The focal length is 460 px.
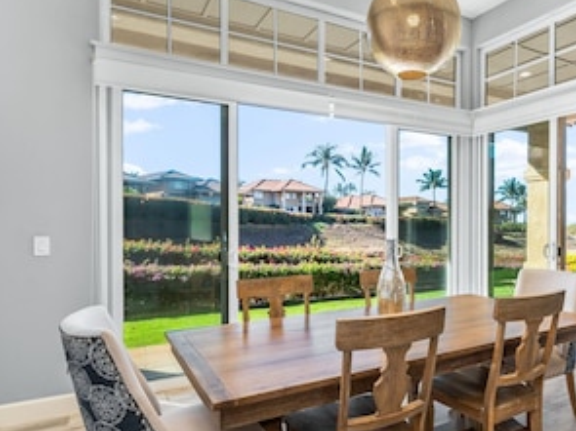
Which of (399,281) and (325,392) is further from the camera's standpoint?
(399,281)

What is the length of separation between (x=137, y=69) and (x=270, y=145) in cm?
109

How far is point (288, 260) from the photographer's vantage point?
401 centimetres

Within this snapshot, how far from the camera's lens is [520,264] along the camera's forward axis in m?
4.24

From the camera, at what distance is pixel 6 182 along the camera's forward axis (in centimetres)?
320

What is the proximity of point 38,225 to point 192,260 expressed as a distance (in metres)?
0.97

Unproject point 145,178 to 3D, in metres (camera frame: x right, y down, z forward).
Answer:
(-0.95, -0.25, 3.54)

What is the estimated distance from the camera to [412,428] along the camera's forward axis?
5.53 ft

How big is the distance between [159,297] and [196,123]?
4.29ft

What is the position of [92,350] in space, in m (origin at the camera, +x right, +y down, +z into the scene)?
(-0.55, 0.40, 1.48)

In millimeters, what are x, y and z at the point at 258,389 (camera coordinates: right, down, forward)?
(-75, 564, 1516)

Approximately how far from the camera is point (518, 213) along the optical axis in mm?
4283

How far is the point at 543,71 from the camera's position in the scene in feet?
13.0

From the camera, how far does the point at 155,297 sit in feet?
11.6

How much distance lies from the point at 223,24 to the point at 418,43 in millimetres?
2155

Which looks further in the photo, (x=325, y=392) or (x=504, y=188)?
(x=504, y=188)

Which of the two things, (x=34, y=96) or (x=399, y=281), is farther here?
(x=34, y=96)

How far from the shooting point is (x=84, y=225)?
3.35 meters

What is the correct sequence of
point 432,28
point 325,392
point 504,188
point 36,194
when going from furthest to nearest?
point 504,188 → point 36,194 → point 432,28 → point 325,392

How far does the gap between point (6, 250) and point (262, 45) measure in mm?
2296

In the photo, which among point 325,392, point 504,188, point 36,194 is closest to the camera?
point 325,392

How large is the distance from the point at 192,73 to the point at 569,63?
10.3 ft

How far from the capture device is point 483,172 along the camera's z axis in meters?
4.65
